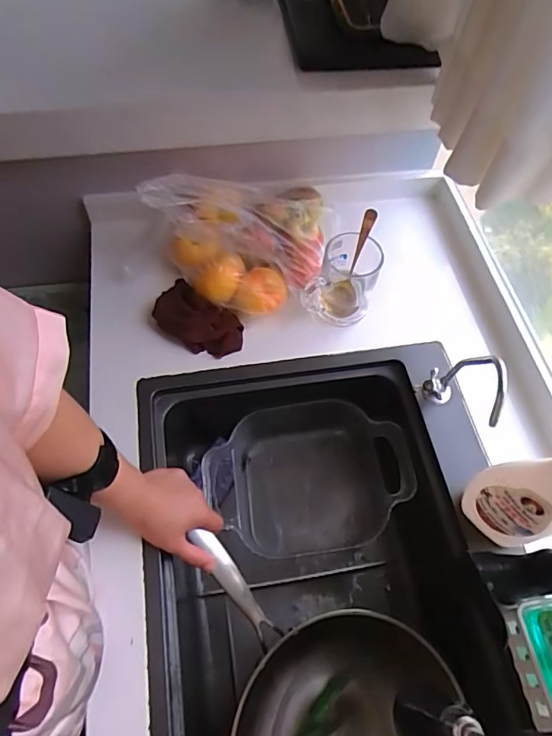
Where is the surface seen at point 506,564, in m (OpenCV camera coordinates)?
(0.249, 0.213, 0.529)

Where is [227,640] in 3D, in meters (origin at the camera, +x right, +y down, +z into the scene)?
(-0.071, 0.398, 0.714)

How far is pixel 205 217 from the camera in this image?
68.3 centimetres

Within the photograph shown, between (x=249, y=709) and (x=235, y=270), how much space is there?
1.916 feet

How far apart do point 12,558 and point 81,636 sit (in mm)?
198

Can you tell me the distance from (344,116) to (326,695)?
808mm

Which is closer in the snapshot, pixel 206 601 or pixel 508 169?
pixel 508 169

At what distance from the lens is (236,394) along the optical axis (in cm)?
72.2

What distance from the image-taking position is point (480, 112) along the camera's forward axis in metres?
0.537

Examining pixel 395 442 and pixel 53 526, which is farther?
pixel 395 442

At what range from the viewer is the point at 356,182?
0.842 meters

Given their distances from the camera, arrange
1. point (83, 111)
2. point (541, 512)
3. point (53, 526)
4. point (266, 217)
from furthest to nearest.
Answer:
point (266, 217)
point (83, 111)
point (541, 512)
point (53, 526)

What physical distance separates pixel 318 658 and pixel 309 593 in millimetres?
90

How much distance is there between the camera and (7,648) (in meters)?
0.298

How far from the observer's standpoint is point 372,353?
738mm

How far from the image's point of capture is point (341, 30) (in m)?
0.747

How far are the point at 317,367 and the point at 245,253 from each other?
0.197m

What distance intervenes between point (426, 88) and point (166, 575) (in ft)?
2.378

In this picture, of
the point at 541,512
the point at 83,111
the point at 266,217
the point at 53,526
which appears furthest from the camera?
the point at 266,217

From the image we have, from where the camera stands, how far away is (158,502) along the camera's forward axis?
0.579m

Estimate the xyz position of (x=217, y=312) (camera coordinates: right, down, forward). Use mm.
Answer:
(-84, -80, 702)

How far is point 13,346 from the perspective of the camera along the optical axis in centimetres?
38.1

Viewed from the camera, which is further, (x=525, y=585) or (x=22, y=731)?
(x=525, y=585)
